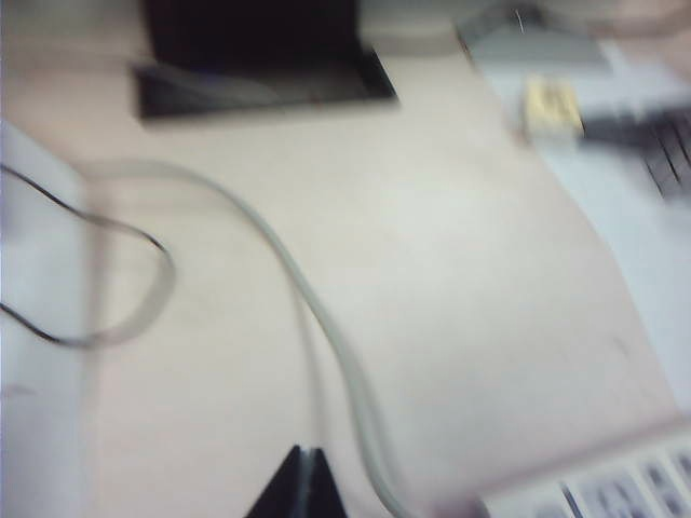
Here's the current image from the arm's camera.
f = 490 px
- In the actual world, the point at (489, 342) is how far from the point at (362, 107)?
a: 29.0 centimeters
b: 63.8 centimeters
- a
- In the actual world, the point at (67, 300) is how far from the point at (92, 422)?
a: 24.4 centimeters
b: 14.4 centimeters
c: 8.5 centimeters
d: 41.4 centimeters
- c
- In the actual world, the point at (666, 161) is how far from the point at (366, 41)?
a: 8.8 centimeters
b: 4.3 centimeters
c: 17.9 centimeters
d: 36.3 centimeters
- d
